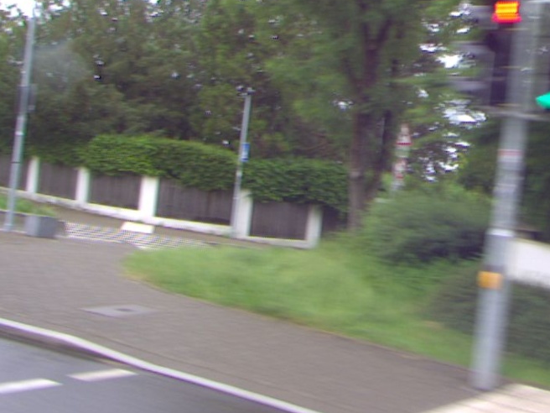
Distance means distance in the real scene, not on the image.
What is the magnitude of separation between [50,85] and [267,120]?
7.56 meters

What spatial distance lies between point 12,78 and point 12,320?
2347 centimetres

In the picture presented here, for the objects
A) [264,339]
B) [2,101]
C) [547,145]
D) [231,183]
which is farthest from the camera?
[2,101]

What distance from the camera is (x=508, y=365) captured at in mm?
7853

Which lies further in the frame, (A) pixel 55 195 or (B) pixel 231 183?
(A) pixel 55 195

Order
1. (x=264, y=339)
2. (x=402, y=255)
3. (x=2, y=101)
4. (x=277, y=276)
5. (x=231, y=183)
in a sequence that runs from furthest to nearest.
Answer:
1. (x=2, y=101)
2. (x=231, y=183)
3. (x=402, y=255)
4. (x=277, y=276)
5. (x=264, y=339)

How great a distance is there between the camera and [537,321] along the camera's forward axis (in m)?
8.62

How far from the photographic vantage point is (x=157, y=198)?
30.2m

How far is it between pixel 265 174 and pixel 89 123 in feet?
21.3

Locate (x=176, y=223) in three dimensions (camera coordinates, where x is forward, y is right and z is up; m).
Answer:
(30.04, -3.25, -0.57)

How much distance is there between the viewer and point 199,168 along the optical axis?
97.6 feet

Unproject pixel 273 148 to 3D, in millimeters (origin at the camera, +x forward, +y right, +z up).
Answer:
(30435, 45, 2004)

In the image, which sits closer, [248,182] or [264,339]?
[264,339]

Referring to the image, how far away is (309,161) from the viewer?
3158 cm

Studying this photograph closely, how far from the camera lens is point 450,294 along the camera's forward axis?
1077cm

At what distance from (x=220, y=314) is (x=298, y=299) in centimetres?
111

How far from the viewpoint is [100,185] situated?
31211 millimetres

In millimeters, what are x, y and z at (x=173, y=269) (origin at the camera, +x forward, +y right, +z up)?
(11571, -1287, -816)

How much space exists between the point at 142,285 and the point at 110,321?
9.46 feet

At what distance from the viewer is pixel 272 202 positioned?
30628 mm

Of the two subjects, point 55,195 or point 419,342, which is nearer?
point 419,342

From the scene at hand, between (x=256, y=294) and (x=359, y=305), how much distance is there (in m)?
1.22

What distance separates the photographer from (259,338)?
8.34 meters
